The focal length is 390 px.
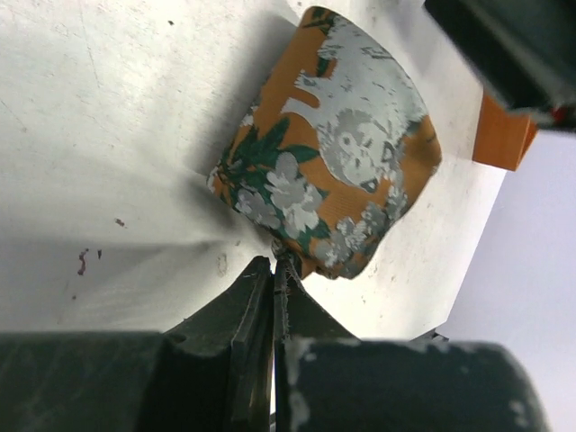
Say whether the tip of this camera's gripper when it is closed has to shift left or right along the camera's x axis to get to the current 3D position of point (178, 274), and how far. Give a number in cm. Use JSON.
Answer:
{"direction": "left", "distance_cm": 3.7}

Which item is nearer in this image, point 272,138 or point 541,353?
point 272,138

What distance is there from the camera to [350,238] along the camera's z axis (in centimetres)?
13.7

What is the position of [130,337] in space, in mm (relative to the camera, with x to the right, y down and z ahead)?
(-14, 10, 33)

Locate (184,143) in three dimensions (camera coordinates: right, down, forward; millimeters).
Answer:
(-36, -25, 135)

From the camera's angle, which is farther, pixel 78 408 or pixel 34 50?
pixel 34 50

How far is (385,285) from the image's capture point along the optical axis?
365mm

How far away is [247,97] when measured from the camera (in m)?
0.151

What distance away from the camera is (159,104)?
0.122 m

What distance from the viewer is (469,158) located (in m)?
0.458

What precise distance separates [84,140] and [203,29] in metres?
0.052

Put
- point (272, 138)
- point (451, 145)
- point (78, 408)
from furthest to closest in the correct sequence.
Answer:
1. point (451, 145)
2. point (272, 138)
3. point (78, 408)

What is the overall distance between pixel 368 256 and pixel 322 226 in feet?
0.105

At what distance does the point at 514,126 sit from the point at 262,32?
1.200 feet

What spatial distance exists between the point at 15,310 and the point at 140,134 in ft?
0.202

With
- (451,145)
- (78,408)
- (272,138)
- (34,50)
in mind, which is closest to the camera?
(78,408)

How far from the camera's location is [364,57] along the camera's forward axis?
0.120 m

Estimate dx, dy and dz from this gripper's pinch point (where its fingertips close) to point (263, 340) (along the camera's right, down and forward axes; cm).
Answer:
(-0.1, 1.4, -4.8)

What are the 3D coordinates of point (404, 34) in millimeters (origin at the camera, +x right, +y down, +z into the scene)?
(70, -108, 233)

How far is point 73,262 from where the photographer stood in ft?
0.383

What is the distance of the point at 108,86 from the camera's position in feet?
0.355

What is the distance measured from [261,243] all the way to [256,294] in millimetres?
88

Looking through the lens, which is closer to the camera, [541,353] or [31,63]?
[31,63]

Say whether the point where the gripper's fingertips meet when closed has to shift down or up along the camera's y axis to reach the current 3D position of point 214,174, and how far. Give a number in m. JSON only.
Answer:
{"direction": "up", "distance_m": 0.033}

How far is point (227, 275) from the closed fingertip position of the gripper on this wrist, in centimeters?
3.6

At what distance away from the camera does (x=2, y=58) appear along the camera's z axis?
0.088 metres

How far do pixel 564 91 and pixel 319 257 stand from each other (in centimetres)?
12.3
